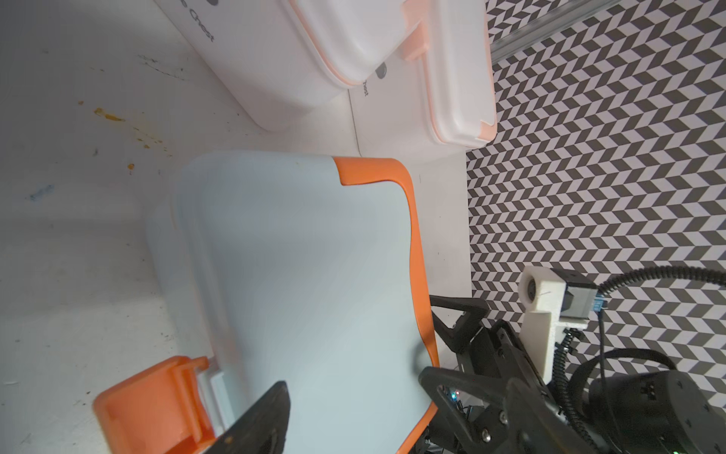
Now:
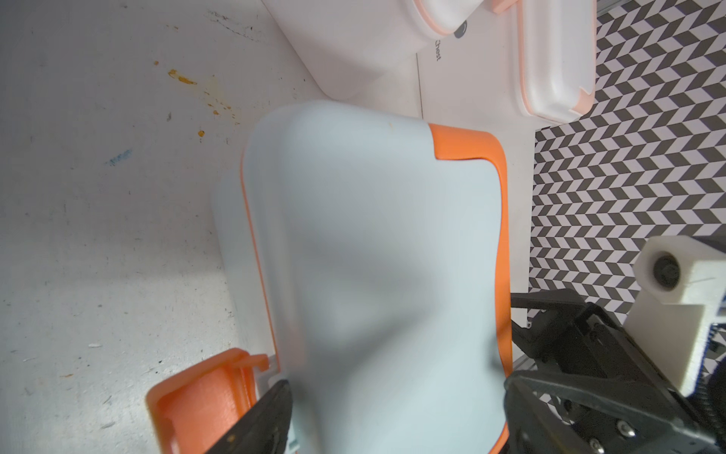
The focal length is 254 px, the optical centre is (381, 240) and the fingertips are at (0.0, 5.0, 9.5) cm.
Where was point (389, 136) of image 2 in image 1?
[294, 170]
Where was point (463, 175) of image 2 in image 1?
[369, 196]
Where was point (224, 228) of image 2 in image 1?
[158, 255]
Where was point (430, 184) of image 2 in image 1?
[339, 207]
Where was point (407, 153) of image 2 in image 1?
[316, 183]
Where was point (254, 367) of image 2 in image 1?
[195, 369]
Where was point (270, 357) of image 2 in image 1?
[209, 358]
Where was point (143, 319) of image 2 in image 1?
[68, 350]
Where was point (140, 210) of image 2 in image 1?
[63, 243]
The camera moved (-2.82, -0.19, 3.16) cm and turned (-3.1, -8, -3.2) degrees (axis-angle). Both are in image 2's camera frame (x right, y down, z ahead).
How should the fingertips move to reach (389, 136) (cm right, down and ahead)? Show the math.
Match in image 1: (294, 170)
Lens distortion: small
Without the rotation = (294, 170) rotated by (3.1, 8, 3.2) degrees = (335, 154)
Parallax in x = 335 - 389 = -54 px
Pixels from centre = 335 - 381 = -46 px
Depth = (focal length * move right - pixels from centre * move ahead) / parallax = (254 * (-2.82) - (-46) * 3.16) / (-54) = (-716.28 - (-145.36)) / (-54) = -570.92 / (-54) = 10.6 cm
Right of the camera ≈ 0.3 cm
Down from the camera ≈ -4.1 cm
Offset = (right, down, depth) - fingertips = (0.3, -4.1, 10.6) - (0.0, 5.0, 9.5) = (0.3, -9.1, 1.1) cm
Between the fingers? no
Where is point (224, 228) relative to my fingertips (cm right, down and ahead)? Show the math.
Match in image 1: (158, 255)
Lens distortion: small
Without the rotation = (158, 255) rotated by (3.1, 8, 3.2) degrees = (214, 230)
Parallax in x = 214 - 224 = -10 px
Pixels from centre = 214 - 381 = -167 px
Depth = (focal length * move right - pixels from centre * move ahead) / parallax = (254 * (-2.82) - (-167) * 3.16) / (-10) = (-716.28 - (-527.72)) / (-10) = -188.56 / (-10) = 18.9 cm
Right of the camera = (x - centre x) * depth / focal length = (224 - 381) * 18.9 / 254 = -11.7 cm
Down from the camera = (y - centre y) * depth / focal length = (228 - 240) * 18.9 / 254 = -0.9 cm
Offset = (right, down, depth) - fingertips = (-11.7, -0.9, 18.9) - (0.0, 5.0, 9.5) = (-11.7, -5.9, 9.4) cm
Between the fingers? no
